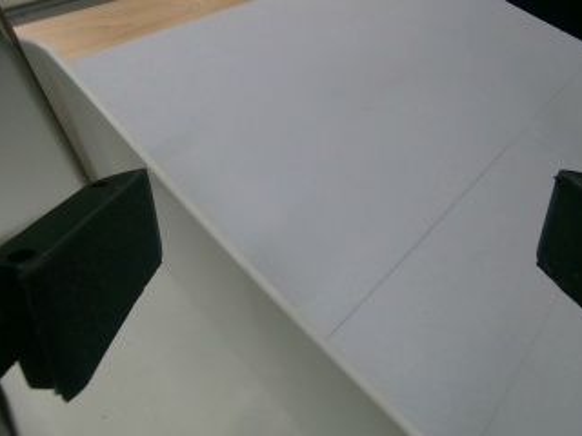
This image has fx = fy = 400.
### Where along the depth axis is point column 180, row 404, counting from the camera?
About 0.192 meters from the camera.

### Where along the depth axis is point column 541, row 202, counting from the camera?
About 0.300 meters from the camera.

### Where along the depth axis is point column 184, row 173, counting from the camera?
About 0.277 meters from the camera.

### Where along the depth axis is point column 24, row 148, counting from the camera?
About 0.213 meters from the camera.

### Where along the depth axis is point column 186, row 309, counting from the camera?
About 0.217 meters from the camera.

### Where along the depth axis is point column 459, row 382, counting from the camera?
About 0.212 meters from the camera.

